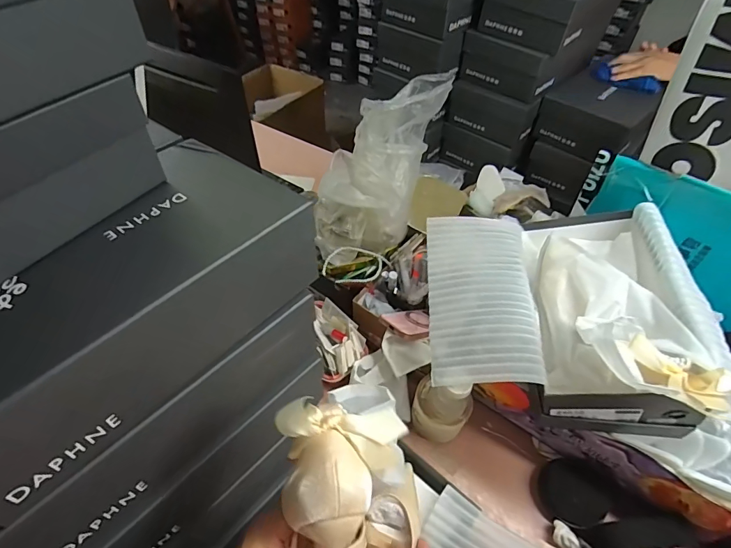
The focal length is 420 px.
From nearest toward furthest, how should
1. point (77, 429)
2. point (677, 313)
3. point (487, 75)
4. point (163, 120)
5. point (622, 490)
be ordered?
point (77, 429) → point (677, 313) → point (622, 490) → point (163, 120) → point (487, 75)

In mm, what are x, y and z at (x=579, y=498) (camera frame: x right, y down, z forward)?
(316, 333, 628)

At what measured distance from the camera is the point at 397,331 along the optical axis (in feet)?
2.237

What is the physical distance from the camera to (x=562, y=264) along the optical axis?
24.05 inches

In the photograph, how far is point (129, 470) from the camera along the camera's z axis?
0.337 metres

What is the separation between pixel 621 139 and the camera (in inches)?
32.53

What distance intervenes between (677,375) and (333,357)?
47.4cm

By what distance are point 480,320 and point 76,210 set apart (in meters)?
0.489

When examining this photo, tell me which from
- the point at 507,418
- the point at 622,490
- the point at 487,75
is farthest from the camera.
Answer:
the point at 487,75

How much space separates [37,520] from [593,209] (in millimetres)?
791

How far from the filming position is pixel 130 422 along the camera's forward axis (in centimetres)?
31.1

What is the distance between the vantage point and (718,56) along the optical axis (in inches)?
20.21

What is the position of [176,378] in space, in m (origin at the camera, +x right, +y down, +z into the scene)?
(-0.152, 0.084, 0.331)

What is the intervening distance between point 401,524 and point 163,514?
313 millimetres

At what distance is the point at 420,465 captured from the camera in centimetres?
64.2

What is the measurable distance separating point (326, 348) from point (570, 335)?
37.9 centimetres

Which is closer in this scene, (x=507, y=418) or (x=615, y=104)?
(x=507, y=418)

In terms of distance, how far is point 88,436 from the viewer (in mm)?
287

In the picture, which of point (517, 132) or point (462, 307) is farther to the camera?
point (517, 132)

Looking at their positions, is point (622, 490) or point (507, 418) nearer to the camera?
point (622, 490)

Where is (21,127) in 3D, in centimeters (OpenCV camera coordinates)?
(-22.3, -9.5, 26.3)

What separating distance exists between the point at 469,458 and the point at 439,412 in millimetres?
114

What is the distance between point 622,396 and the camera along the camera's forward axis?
0.495m
